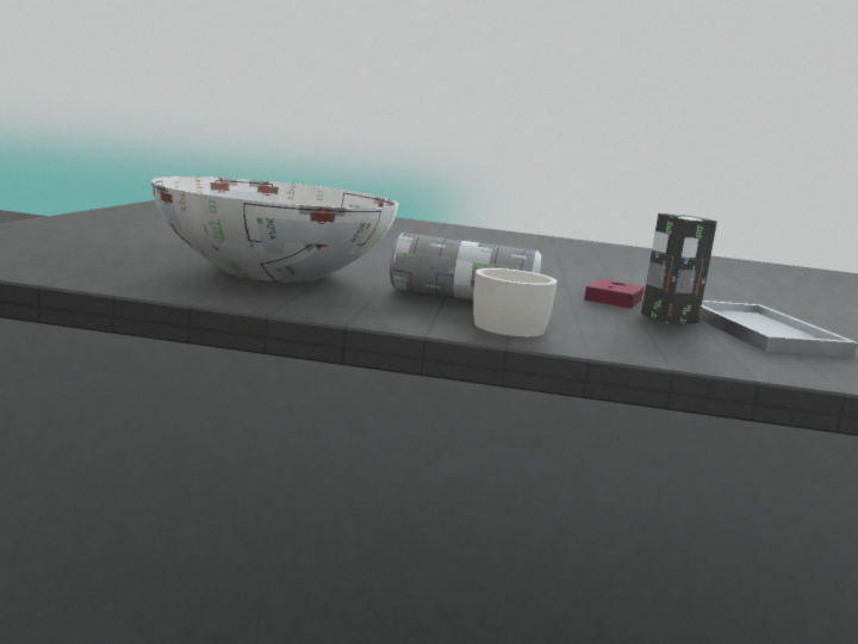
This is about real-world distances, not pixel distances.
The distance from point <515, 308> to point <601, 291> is 8.5 in.
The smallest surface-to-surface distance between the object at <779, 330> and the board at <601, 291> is 1.7 in.
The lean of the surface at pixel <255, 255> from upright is 47°.
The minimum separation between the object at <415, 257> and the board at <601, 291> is 3.0 in.
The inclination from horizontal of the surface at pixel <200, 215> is 69°.
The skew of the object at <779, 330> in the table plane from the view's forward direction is 12°.
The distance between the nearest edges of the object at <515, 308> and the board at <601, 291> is 6.1 in.
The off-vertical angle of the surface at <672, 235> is 0°.
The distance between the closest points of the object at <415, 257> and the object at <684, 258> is 4.1 in.
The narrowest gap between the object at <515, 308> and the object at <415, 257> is 1.4 in.
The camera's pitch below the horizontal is 13°.
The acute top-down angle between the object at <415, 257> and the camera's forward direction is 80°.
